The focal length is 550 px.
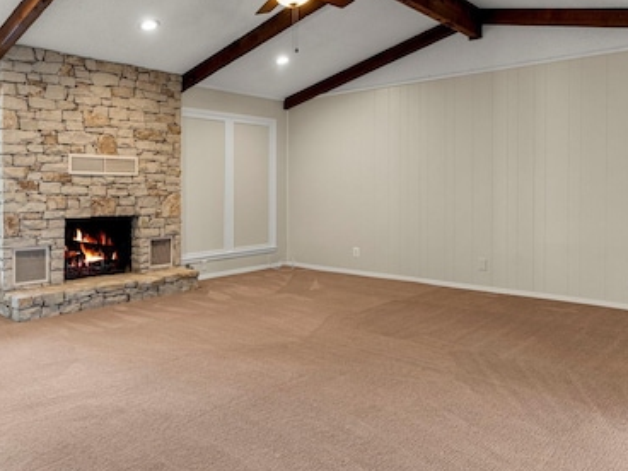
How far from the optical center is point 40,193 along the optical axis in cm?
532

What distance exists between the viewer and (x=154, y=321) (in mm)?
5117

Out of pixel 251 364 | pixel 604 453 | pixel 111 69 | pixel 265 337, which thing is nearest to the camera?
pixel 604 453

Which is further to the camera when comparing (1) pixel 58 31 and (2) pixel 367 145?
(2) pixel 367 145

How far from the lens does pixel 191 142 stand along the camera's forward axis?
718 cm

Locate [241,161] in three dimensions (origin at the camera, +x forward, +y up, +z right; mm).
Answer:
(7940, 1085, -1073)

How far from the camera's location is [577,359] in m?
4.57

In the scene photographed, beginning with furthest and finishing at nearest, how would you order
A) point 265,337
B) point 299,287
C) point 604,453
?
point 299,287 → point 265,337 → point 604,453

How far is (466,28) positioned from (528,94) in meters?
1.16

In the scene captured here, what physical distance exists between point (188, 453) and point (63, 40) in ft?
14.0

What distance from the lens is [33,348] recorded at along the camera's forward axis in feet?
13.6

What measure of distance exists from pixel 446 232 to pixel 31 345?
16.7ft

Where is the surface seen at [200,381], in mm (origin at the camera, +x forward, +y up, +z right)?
(3672, -961, -763)

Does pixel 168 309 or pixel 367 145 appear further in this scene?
pixel 367 145

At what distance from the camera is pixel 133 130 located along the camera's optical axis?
20.3ft

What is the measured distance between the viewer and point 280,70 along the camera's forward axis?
730cm

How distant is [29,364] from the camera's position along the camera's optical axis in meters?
3.78

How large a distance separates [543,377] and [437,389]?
819mm

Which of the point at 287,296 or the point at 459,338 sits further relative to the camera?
the point at 287,296

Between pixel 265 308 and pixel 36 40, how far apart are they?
3.58 metres

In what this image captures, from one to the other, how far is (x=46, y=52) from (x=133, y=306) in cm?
281

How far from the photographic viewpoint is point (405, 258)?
770 cm

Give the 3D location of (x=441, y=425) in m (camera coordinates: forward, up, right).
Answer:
(3.24, -1.02, 0.66)
